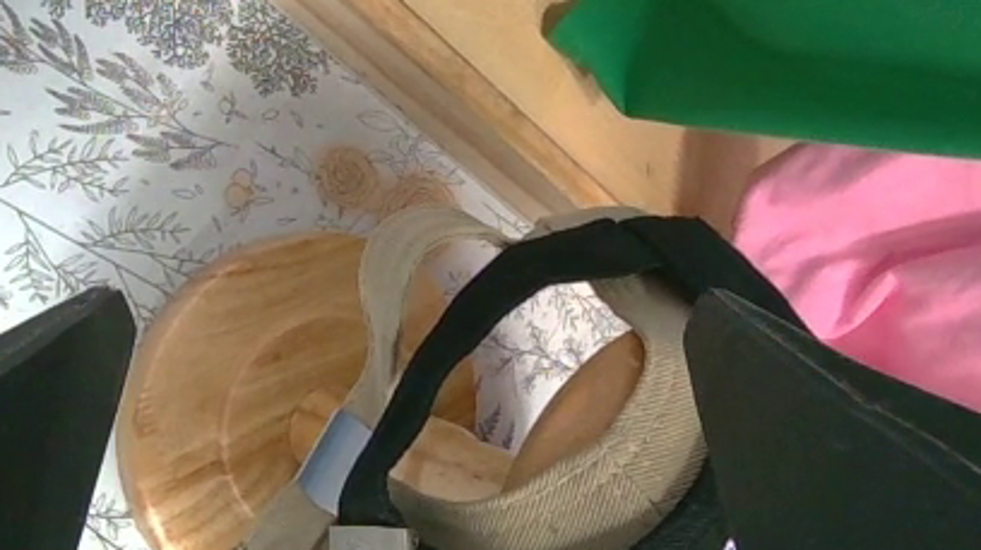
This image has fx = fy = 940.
Find the left/right offset of the black strap at (681, 253) relative to the tips of the gripper. Answer in a sentence. Answer: To line the gripper up with the black strap at (681, 253), it needs to move 2.6 inches to the right.
What depth does the camera see the black strap at (681, 253) at? Answer in a sentence. Answer: From where the picture was taken, the black strap at (681, 253) is about 9.0 inches away.
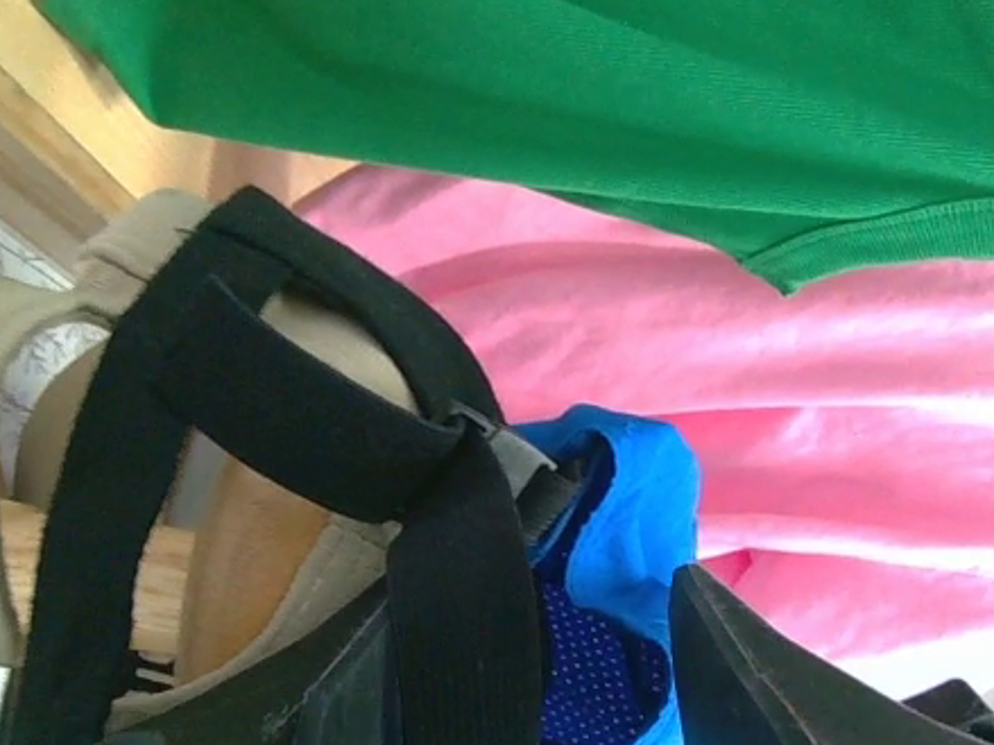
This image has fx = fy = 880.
Find the left/right offset of the black strap at (193, 358) relative to the tips of the gripper. Answer in a sentence. Answer: To line the gripper up with the black strap at (193, 358), it needs to move 2.0 inches to the left.
What depth does the camera see the black strap at (193, 358) at? Answer in a sentence. Answer: From where the picture was taken, the black strap at (193, 358) is about 5.0 inches away.
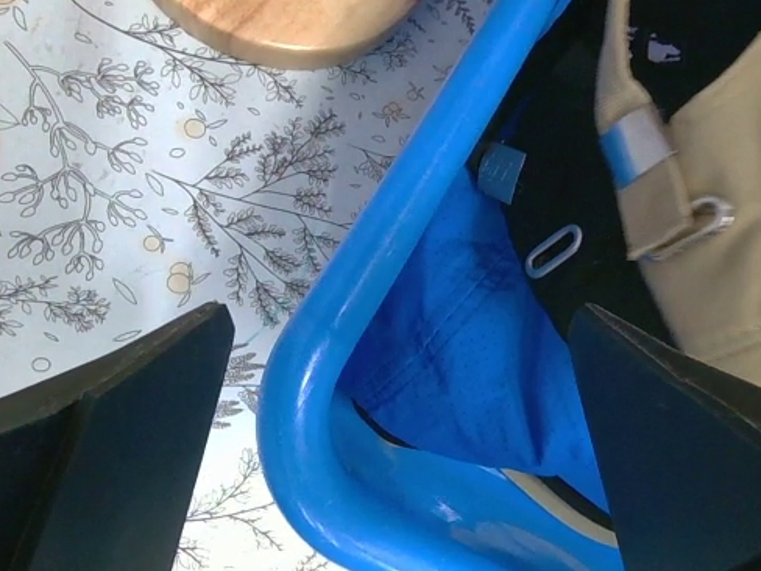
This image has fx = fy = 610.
Find the left/right offset of the blue bin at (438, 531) relative to the tips of the gripper. Answer in a sentence. Answer: To line the gripper up with the blue bin, it needs to move 0.4 inches to the right.
What depth does the camera see the blue bin at? Answer in a sentence. Answer: From where the picture was taken, the blue bin is about 6.5 inches away.
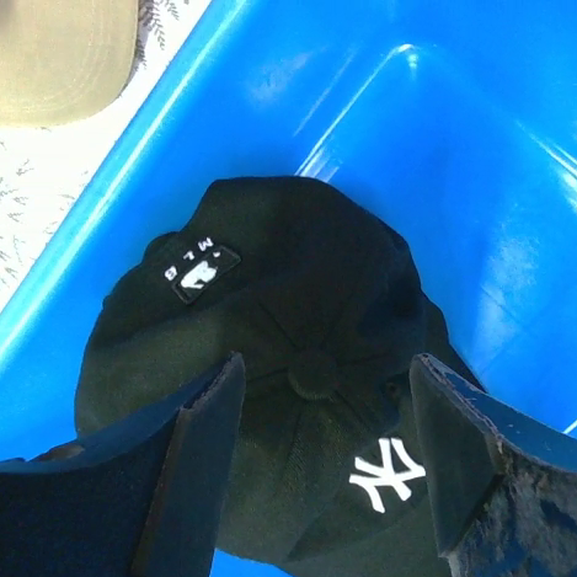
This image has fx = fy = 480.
Find the left/right offset of the blue bin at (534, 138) relative to the tips of the gripper. Answer in a sentence. Answer: To line the gripper up with the blue bin, it needs to move 4.7 inches to the right.
What depth does the camera see the black cap at (284, 276) at? Answer in a sentence. Answer: From where the picture was taken, the black cap at (284, 276) is about 7.0 inches away.
